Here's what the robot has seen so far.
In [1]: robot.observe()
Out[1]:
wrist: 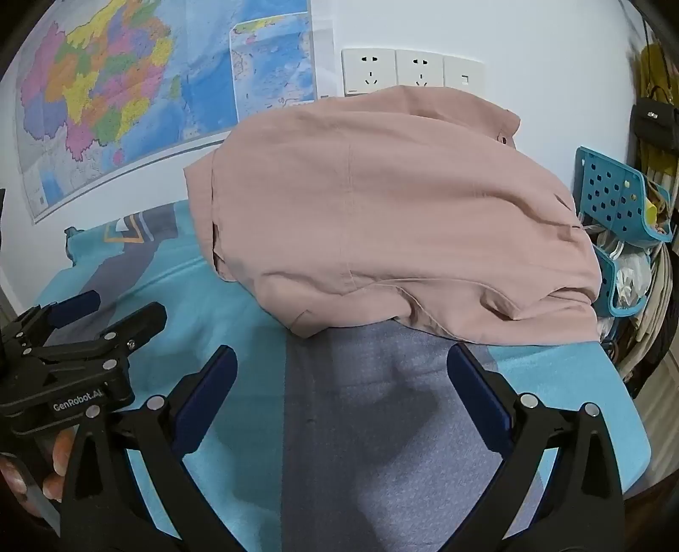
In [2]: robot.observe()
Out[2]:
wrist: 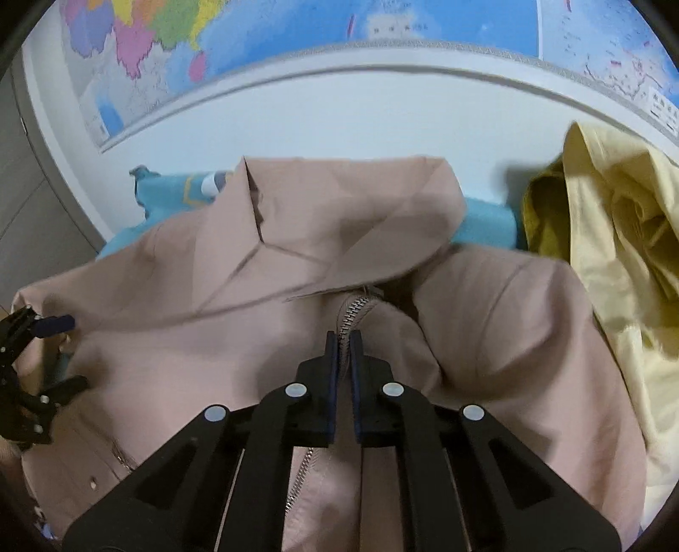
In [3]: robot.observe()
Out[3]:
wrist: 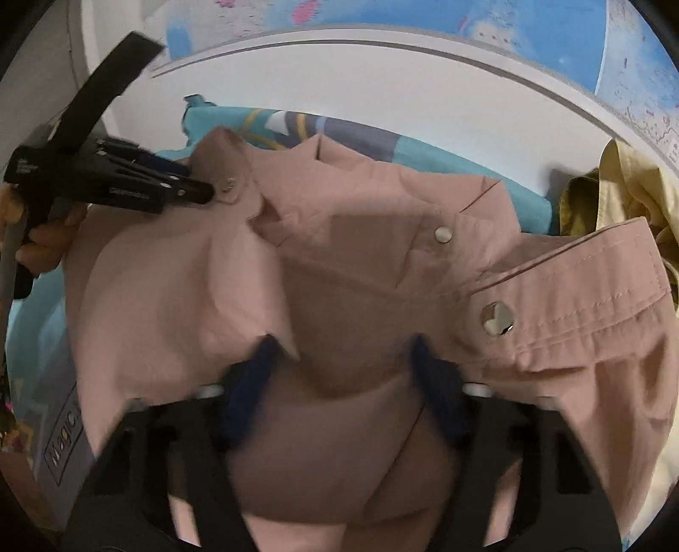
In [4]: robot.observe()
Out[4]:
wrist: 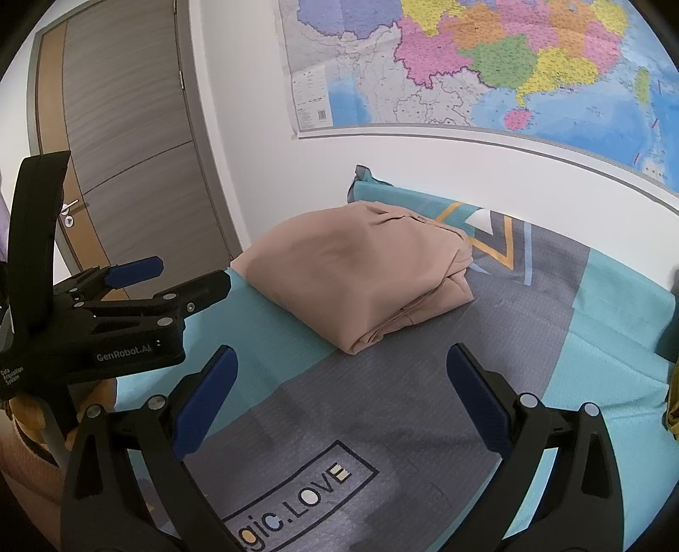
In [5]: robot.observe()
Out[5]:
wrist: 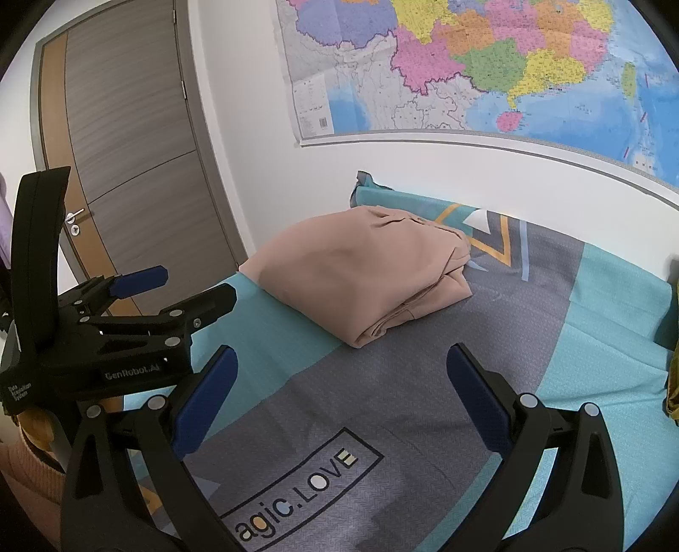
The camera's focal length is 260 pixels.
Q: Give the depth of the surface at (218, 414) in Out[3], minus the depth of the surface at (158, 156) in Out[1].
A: -10.8 inches
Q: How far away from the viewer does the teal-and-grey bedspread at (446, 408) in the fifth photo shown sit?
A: about 6.4 inches
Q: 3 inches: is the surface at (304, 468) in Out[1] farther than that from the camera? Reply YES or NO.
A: YES
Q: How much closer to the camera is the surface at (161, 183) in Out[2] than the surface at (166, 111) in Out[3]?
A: 3.2 inches
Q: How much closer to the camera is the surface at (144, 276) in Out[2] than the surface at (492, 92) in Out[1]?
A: 3.5 inches
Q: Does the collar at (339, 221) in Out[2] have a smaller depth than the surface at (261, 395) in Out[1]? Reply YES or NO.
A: NO
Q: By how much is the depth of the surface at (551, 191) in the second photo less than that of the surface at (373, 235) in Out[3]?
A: 2.8 inches
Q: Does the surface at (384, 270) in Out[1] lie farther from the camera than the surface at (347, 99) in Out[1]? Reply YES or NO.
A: NO
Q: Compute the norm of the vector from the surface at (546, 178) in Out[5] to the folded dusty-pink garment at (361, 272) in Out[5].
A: about 11.4 inches
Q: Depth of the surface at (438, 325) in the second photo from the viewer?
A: about 4.9 inches
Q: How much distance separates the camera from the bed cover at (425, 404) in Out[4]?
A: about 6.6 inches
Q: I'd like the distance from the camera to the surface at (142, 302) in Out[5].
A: about 43.9 inches
